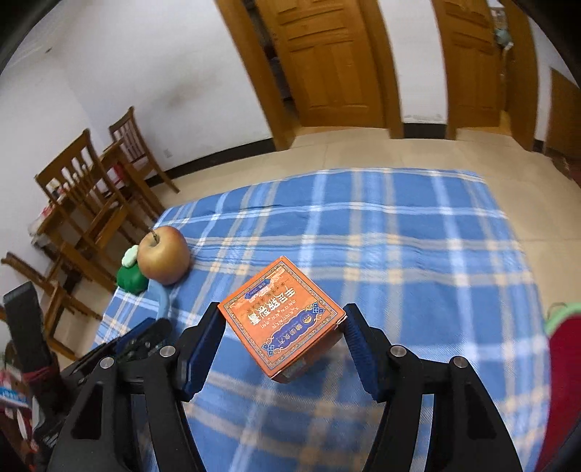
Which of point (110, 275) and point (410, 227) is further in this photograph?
point (110, 275)

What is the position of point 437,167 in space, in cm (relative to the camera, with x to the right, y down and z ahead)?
(89.7, -47.9, 104.4)

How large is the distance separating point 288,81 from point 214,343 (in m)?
2.085

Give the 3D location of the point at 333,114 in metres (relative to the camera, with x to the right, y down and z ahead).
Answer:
(0.409, -1.130, 1.634)

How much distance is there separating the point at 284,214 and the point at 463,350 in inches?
9.13

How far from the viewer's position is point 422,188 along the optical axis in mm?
222

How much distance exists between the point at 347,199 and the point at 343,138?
5.075 ft

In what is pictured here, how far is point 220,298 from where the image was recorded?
218 millimetres

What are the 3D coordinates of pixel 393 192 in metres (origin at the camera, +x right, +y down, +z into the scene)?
(0.124, -0.064, 0.232)

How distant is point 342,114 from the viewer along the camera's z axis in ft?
5.209

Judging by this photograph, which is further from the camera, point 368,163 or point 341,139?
point 341,139

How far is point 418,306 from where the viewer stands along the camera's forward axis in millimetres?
150

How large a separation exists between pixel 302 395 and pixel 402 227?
6.96 inches

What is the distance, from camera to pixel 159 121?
62.38 inches

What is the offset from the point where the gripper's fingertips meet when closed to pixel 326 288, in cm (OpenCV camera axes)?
(3.4, -0.2, 5.9)

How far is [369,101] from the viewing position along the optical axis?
1.372m

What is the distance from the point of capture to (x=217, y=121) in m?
1.552

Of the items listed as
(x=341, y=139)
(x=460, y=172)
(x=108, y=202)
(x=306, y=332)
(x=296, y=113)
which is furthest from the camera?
(x=296, y=113)

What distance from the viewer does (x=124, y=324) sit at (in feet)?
0.773

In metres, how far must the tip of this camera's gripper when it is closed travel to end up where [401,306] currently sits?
0.095

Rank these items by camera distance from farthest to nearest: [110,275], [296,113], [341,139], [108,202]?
[296,113], [341,139], [110,275], [108,202]

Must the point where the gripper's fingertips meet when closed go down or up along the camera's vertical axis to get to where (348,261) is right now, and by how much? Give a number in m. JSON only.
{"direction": "up", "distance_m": 0.024}

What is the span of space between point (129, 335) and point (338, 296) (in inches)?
7.83

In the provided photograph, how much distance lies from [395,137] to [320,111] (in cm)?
69.2

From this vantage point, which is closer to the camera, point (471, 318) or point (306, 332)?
point (306, 332)

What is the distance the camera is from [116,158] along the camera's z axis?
42.22 inches

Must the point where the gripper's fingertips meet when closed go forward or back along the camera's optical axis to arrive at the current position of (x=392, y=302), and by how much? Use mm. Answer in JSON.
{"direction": "forward", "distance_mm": 31}
